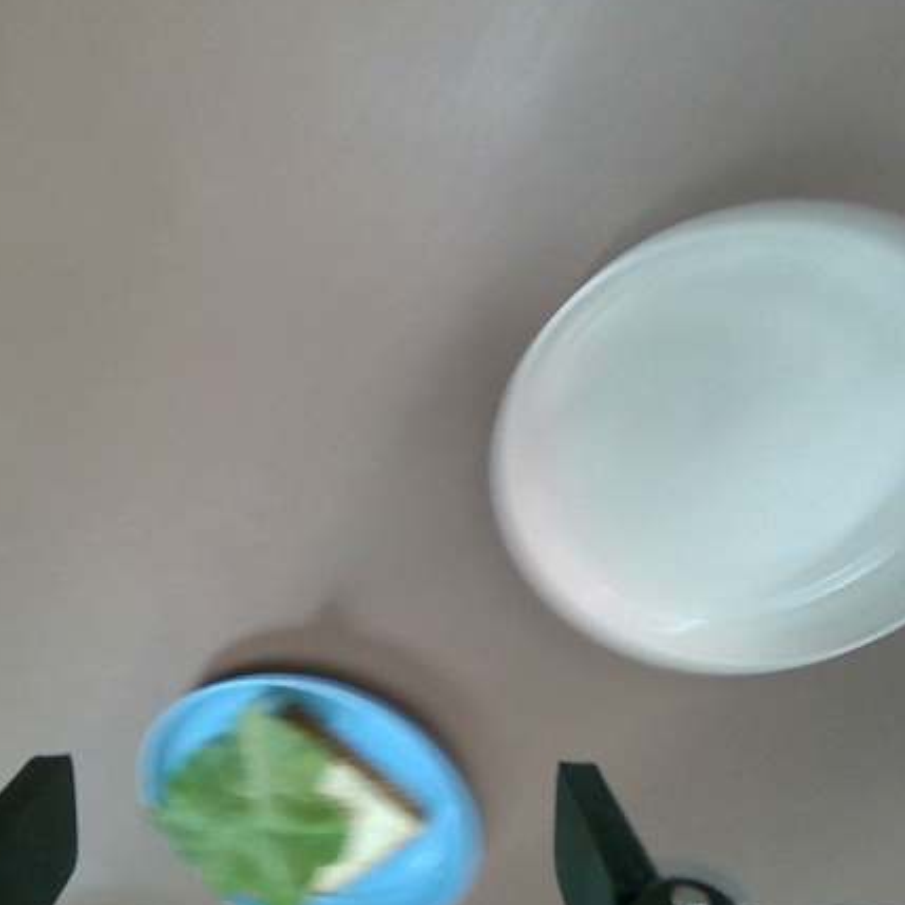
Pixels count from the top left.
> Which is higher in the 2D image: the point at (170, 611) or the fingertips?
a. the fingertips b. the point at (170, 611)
b. the point at (170, 611)
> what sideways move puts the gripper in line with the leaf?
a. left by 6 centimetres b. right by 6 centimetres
a. left by 6 centimetres
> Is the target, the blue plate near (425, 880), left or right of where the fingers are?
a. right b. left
a. right
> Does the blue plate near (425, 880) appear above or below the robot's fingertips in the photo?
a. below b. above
a. below
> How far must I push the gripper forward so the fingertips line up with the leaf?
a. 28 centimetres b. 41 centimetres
a. 28 centimetres
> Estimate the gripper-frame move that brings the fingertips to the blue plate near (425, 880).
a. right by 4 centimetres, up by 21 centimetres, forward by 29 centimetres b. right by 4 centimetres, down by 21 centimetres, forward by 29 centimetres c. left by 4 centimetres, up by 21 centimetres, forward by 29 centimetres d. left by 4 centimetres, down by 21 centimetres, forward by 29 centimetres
b. right by 4 centimetres, down by 21 centimetres, forward by 29 centimetres
